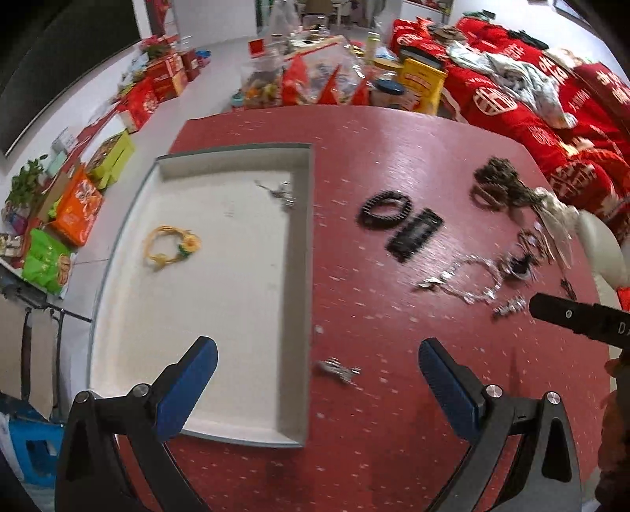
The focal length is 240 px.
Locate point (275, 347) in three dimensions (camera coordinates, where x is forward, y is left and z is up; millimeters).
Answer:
(190, 34, -65)

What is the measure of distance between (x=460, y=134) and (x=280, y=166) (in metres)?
0.352

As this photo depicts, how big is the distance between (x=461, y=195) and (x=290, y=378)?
30.2 centimetres

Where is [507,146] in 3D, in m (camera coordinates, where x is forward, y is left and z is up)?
(0.359, -0.418, 0.269)

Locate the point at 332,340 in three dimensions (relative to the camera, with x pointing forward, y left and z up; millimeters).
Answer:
(197, -12, -59)

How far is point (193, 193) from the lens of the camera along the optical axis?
0.257 m

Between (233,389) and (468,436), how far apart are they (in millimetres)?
173

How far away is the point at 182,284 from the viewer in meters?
0.208

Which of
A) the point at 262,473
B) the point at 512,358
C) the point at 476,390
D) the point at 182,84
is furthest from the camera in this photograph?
the point at 182,84

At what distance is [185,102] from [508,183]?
223.2 cm

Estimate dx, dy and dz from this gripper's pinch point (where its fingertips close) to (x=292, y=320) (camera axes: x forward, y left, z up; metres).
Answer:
(0.070, 0.021, -0.009)

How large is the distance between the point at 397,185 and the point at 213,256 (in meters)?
0.225

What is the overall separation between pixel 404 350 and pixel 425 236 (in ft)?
0.402

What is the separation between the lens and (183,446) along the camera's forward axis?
147 mm

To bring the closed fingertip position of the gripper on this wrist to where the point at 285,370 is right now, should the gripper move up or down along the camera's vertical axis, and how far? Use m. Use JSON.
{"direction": "down", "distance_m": 0.047}

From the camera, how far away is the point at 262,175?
10.52 inches

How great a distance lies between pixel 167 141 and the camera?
1192 millimetres

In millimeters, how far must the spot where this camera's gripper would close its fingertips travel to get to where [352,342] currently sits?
77

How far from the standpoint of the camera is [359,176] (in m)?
0.278

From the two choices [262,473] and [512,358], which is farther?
[512,358]

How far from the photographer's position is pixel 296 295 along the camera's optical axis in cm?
21.0

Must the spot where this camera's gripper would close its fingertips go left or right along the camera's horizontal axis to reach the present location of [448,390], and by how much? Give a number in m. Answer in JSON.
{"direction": "right", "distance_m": 0.050}

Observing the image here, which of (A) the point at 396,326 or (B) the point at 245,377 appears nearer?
(B) the point at 245,377

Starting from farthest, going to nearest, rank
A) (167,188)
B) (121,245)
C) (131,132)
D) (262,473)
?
(131,132), (167,188), (121,245), (262,473)

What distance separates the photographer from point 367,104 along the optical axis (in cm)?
52.5

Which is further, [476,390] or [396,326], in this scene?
[396,326]

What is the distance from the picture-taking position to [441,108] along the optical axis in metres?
1.291
